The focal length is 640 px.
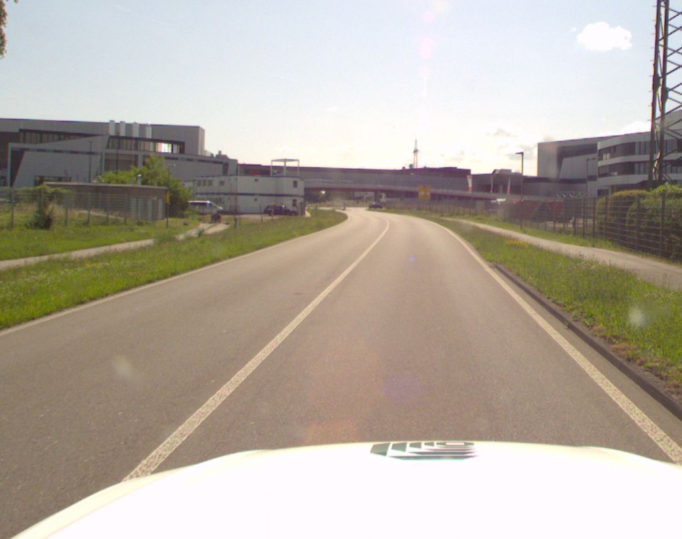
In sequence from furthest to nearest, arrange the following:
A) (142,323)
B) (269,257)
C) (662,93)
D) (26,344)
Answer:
1. (662,93)
2. (269,257)
3. (142,323)
4. (26,344)

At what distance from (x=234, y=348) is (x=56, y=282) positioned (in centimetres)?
630

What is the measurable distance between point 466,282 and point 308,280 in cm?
319

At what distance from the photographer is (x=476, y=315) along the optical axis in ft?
28.5

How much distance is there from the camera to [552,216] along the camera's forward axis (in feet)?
122

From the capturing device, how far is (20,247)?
26.8m

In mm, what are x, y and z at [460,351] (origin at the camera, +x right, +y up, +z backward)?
(1278, -829, -6622)

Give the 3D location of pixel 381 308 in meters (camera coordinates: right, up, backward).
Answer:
(0.65, -0.54, -9.39)

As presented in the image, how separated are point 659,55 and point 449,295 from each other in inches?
905

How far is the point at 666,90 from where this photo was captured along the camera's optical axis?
2972cm

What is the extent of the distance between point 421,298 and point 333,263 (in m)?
6.44

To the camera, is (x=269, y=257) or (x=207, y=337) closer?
(x=207, y=337)

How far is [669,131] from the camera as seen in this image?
29127mm

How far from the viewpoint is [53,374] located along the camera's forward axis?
250 inches

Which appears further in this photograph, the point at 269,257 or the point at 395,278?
the point at 269,257

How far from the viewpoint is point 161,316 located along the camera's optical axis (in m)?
9.21

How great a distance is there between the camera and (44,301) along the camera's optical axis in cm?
1014

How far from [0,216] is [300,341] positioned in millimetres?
36741

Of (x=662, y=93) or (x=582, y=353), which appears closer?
(x=582, y=353)

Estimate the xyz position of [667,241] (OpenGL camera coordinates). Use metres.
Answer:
(9.05, 0.74, -16.59)

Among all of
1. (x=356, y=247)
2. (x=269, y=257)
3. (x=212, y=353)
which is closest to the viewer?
(x=212, y=353)

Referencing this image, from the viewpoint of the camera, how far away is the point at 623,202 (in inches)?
849

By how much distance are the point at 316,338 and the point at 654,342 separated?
359 cm
